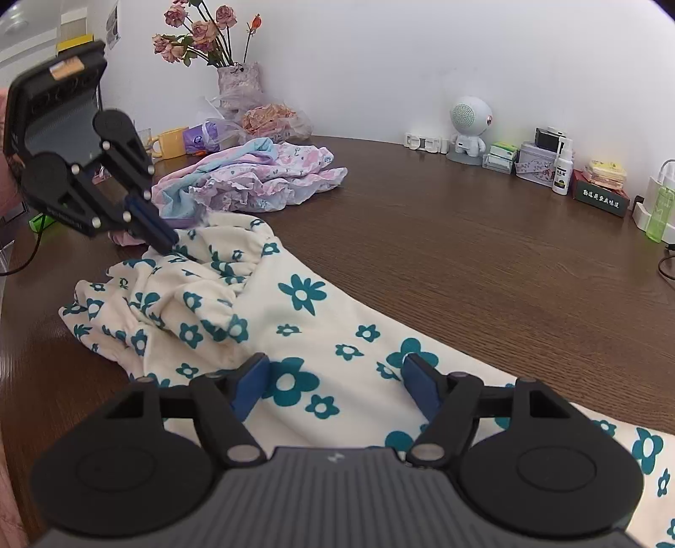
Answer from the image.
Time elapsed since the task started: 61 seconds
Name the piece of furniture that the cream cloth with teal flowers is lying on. A dark brown table
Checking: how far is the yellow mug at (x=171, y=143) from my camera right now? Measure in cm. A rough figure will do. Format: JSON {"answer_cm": 72}
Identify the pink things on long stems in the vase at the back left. They are pink flowers that look like roses.
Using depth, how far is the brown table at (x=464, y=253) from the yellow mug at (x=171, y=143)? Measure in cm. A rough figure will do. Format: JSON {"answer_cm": 82}
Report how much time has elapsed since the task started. 61 seconds have elapsed since the task started.
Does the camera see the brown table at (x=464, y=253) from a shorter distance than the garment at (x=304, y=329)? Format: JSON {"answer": false}
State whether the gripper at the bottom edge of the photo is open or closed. The gripper is open, with its two fingertips spread apart.
